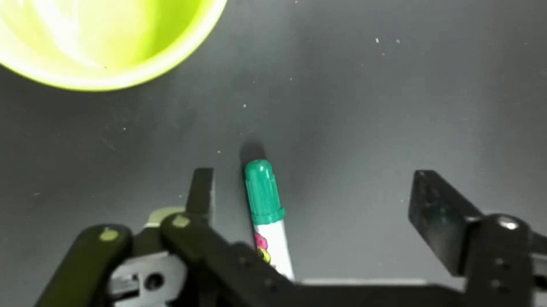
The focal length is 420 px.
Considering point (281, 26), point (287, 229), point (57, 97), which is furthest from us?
point (287, 229)

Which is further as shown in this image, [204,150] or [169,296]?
[204,150]

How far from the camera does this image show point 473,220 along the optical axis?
0.132 meters

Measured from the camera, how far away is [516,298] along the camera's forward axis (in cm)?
8.8

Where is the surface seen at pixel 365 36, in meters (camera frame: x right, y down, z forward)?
(0.051, -0.067, 0.243)

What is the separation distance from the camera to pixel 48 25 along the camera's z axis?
19.5 cm

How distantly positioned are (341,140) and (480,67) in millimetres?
97

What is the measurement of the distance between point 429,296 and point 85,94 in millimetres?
182

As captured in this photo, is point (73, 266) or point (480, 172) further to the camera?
point (480, 172)

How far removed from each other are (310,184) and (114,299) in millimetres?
163

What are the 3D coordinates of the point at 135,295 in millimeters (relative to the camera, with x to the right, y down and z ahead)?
(-37, 38, 113)

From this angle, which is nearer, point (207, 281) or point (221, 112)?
point (207, 281)

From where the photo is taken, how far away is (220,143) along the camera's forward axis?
232 mm

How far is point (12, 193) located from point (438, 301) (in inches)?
8.02

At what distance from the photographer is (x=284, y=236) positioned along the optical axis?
0.811ft

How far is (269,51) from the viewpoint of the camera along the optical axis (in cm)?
23.0

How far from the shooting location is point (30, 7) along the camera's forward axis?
18.8 cm

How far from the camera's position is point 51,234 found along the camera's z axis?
0.713ft

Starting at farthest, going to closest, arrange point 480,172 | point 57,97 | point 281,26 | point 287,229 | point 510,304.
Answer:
point 480,172 > point 287,229 > point 281,26 > point 57,97 > point 510,304

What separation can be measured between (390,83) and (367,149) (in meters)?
0.041

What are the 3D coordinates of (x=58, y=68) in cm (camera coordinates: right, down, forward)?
(-6.7, -2.7, 12.6)

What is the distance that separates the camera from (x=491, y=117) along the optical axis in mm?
275

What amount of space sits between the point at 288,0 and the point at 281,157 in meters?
0.086
